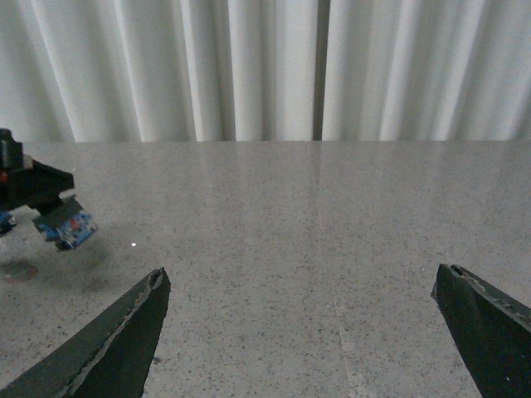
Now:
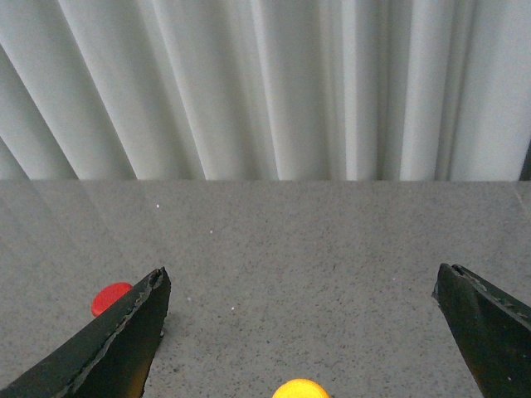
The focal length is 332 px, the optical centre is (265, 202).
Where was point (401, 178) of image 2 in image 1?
[236, 140]
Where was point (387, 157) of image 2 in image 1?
[225, 124]
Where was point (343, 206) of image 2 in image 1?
[186, 153]
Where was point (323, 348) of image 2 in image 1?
[148, 218]
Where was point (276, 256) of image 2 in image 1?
[125, 179]
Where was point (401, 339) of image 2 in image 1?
[204, 210]
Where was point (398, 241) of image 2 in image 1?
[219, 168]
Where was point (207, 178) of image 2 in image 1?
[74, 141]
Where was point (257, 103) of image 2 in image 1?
[120, 75]
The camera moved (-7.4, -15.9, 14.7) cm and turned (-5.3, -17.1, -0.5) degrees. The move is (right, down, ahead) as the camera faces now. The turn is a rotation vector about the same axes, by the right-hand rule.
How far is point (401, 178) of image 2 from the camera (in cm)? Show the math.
In image 1: (236, 140)
Lens distortion: small
With the camera's turn undone = (236, 140) rotated by (5.3, 17.1, 0.5) degrees = (337, 106)
Shift in y = 106 − 178 = -72 px
Pixels from centre = 106 − 202 = -96 px
Depth = (focal length × move down − pixels from centre × move ahead) / shift = (332 × (-15.9) − (-96) × 14.7) / (-72) = (-5278.8 − (-1411.2)) / (-72) = -3867.6 / (-72) = 53.7 cm
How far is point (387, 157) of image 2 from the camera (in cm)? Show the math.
In image 1: (225, 124)
Lens distortion: small
With the camera's turn undone = (225, 124) rotated by (5.3, 17.1, 0.5) degrees = (326, 90)
Shift in y = 90 − 157 = -67 px
Pixels from centre = 90 − 202 = -112 px
Depth = (focal length × move down − pixels from centre × move ahead) / shift = (332 × (-15.9) − (-112) × 14.7) / (-67) = (-5278.8 − (-1646.4)) / (-67) = -3632.4 / (-67) = 54.2 cm
